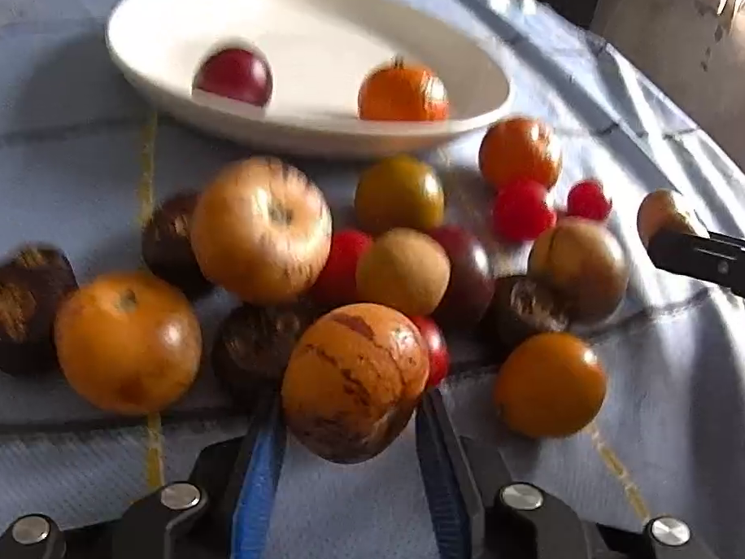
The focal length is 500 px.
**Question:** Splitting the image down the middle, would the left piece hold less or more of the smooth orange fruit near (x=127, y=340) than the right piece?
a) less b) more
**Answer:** b)

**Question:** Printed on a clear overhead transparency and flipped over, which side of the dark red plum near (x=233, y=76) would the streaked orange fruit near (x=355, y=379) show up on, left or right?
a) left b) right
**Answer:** a)

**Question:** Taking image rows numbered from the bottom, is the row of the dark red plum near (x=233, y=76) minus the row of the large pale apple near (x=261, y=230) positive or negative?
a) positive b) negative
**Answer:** a)

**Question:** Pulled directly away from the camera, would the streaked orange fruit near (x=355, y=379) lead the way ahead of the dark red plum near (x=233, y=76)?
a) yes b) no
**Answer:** b)

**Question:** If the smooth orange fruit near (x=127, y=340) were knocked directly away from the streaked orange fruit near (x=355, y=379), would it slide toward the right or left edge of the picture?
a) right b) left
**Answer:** b)

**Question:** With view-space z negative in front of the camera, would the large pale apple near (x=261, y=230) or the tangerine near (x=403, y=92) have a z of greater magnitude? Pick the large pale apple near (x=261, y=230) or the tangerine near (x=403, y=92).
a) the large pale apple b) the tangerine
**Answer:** b)

